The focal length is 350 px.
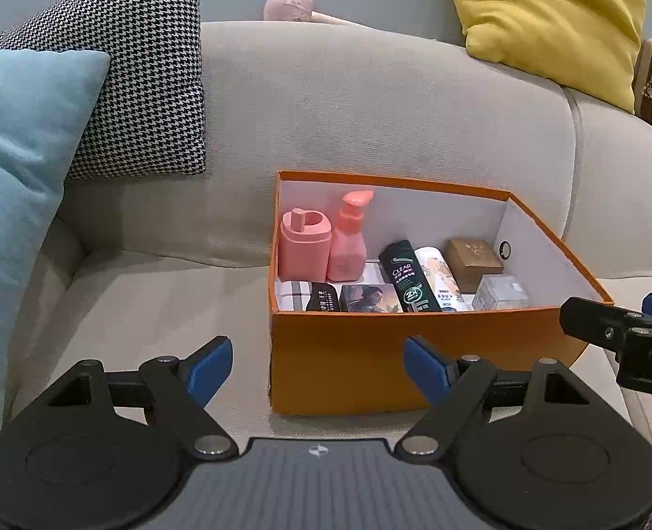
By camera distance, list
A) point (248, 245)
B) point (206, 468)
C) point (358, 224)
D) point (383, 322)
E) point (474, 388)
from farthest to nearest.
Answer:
point (248, 245) > point (358, 224) > point (383, 322) > point (474, 388) > point (206, 468)

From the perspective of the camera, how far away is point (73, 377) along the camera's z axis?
0.075 metres

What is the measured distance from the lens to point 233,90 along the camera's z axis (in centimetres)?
35.6

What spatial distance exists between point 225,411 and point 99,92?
1.055 feet

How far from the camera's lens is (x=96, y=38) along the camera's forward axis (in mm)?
242

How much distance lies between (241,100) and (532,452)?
400mm

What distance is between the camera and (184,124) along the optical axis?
32.0 centimetres

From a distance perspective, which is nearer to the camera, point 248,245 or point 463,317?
point 463,317

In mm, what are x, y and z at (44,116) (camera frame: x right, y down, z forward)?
(-239, -125, 212)

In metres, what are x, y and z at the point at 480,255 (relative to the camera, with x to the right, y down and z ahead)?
(0.180, -0.011, 0.388)

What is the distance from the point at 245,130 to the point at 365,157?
139 mm

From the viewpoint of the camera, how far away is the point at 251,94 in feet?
1.178

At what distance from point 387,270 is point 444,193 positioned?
110 mm

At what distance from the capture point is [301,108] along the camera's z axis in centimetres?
36.8

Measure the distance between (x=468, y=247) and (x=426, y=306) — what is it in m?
0.123

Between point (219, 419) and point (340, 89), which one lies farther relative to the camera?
point (340, 89)

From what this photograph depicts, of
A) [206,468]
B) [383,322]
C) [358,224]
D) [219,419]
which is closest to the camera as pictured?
[206,468]

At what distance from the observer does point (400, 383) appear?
0.812 feet

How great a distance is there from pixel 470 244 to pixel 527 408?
0.364 meters

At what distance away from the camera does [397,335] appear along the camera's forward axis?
0.211 meters

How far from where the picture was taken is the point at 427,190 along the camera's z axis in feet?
1.236

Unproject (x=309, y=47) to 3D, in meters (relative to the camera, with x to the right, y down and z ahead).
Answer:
(-0.018, -0.251, 0.355)

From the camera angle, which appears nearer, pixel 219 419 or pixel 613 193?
pixel 219 419
